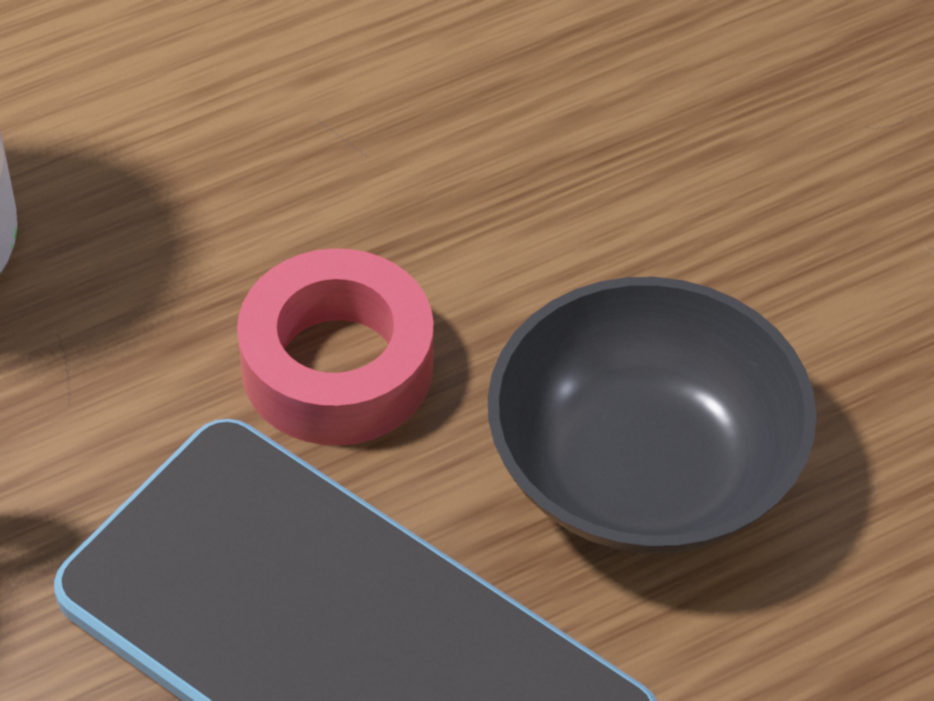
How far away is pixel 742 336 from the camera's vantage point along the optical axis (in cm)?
73.0

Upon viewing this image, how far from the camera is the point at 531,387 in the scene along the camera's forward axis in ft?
2.39

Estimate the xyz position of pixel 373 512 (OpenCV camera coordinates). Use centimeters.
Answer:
(-2.5, 4.3, 71.1)

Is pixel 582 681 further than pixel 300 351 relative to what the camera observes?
No

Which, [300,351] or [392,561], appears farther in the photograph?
[300,351]

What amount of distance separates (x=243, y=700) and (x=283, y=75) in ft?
0.71

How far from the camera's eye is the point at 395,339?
2.400ft

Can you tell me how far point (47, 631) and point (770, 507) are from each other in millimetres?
189

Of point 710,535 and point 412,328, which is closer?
point 710,535

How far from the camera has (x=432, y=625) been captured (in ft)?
2.27

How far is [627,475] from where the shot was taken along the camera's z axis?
72.4cm

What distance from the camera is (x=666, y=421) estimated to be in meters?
0.73

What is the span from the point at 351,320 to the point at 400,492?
0.06m

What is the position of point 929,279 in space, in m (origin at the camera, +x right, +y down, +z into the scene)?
(0.132, -0.020, 0.769)

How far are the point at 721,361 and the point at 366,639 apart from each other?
0.13 meters

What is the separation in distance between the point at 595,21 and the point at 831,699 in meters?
0.24

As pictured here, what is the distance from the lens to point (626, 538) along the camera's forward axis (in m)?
0.68

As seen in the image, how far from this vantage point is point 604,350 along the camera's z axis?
739 millimetres

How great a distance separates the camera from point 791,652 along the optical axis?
0.70 meters

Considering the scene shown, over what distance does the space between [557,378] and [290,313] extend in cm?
7.6

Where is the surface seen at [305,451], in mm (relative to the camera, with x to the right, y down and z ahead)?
(-44, 27, 733)
